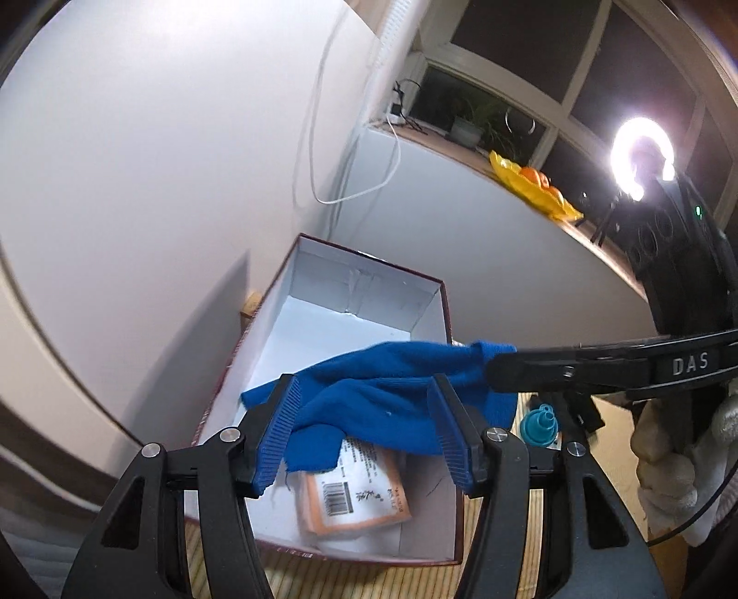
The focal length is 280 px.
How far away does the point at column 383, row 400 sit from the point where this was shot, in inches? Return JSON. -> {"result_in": 8.3}
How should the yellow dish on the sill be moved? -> Keep it level so the orange fruit doesn't roll out.
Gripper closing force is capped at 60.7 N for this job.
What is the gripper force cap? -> 60.7 N
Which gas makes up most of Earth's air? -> Nitrogen
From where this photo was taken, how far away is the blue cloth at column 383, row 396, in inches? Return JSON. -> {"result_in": 8.3}
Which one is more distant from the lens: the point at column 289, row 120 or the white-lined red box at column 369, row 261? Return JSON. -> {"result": "white-lined red box at column 369, row 261"}
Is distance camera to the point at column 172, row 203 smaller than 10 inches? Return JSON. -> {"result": true}
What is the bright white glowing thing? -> A ring-shaped light
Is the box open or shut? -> The box is open, with no lid on it.
